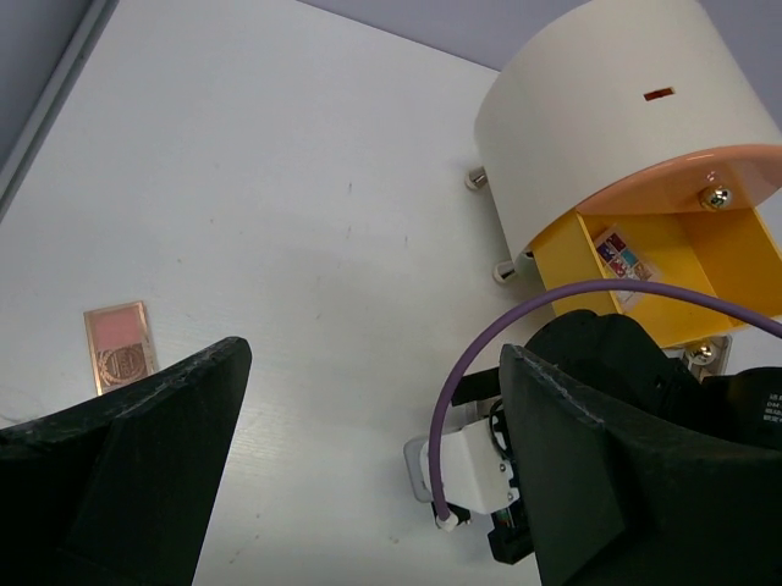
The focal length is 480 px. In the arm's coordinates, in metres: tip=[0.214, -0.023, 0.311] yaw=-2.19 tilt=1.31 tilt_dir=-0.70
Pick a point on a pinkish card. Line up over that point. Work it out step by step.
Pinkish card: pixel (120, 348)
Where the gripper would land: (278, 451)
Error right in the image ≈ -0.141 m
Error up in the image ≈ 0.077 m
Image right, in the arm's axes = (cos(yaw), sin(yaw)) = (cos(-2.19), sin(-2.19)) = (-0.580, -0.814)
Image up, in the arm's axes = (-sin(yaw), cos(yaw)) = (0.814, -0.580)
Move = error right × image right + error up × image up = -0.141 × (-0.580, -0.814) + 0.077 × (0.814, -0.580) = (0.144, 0.070) m
Goal = tip + move = (0.214, -0.023) + (0.144, 0.070) = (0.358, 0.047) m
Distance to move = √(0.144² + 0.070²) = 0.160 m
Lined up before the move (within 0.02 m)? 0.160 ≥ 0.02, so no
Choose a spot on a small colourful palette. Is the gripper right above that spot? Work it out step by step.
Small colourful palette: pixel (621, 256)
Where the gripper would land: (278, 451)
Error right in the image ≈ 0.299 m
Error up in the image ≈ 0.185 m
Image right, in the arm's axes = (cos(yaw), sin(yaw)) = (cos(-2.19), sin(-2.19)) = (-0.580, -0.814)
Image up, in the arm's axes = (-sin(yaw), cos(yaw)) = (0.814, -0.580)
Move = error right × image right + error up × image up = 0.299 × (-0.580, -0.814) + 0.185 × (0.814, -0.580) = (-0.023, -0.351) m
Goal = tip + move = (0.214, -0.023) + (-0.023, -0.351) = (0.191, -0.374) m
Distance to move = √((-0.023)² + (-0.351)²) = 0.352 m
Lined up (within 0.02 m)? 0.352 ≥ 0.02, so no
